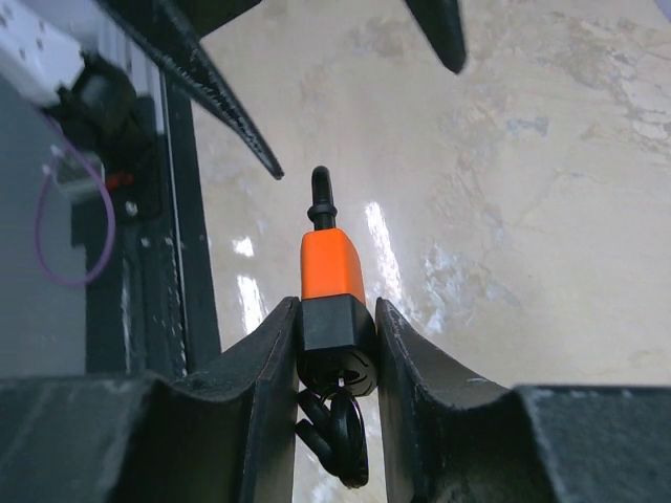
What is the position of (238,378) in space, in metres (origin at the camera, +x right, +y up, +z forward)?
(-0.020, -0.023, 0.078)

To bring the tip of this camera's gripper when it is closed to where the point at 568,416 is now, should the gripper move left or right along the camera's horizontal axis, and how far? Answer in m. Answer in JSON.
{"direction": "right", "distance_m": 0.019}

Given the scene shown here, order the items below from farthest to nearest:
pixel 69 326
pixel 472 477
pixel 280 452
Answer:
pixel 69 326 → pixel 280 452 → pixel 472 477

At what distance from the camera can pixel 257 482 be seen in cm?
6.7

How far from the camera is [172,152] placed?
0.559 metres

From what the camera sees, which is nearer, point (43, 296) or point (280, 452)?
point (280, 452)

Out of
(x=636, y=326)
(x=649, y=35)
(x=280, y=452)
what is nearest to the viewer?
(x=280, y=452)

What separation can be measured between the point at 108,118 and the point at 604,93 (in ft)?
2.038

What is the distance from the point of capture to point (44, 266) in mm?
501

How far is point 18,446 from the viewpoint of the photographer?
0.031 meters

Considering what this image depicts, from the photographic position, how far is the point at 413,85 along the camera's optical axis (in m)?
0.575

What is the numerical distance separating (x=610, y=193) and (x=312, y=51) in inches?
17.65

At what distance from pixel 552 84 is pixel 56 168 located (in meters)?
0.685

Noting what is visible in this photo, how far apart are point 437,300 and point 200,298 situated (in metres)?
0.274

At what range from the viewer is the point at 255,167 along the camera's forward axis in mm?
542

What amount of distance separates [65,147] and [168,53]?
53.4 centimetres

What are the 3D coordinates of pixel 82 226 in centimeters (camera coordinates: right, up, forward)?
(-33.1, 3.9, 51.8)

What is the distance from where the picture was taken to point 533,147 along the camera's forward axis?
0.529 m

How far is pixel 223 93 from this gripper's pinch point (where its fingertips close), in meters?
0.091

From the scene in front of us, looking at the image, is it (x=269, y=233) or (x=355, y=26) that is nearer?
(x=269, y=233)

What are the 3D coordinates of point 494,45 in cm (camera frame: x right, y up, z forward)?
(21.8, 30.8, 59.2)

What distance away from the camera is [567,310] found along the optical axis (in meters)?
0.454

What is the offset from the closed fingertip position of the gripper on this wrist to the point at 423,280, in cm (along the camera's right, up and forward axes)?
(9.3, -0.8, 32.6)

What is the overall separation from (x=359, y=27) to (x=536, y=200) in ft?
1.209

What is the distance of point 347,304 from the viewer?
110 millimetres

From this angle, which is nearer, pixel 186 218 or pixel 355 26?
pixel 186 218

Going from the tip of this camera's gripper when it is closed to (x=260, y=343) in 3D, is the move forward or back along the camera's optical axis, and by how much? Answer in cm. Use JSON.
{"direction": "back", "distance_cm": 5.0}
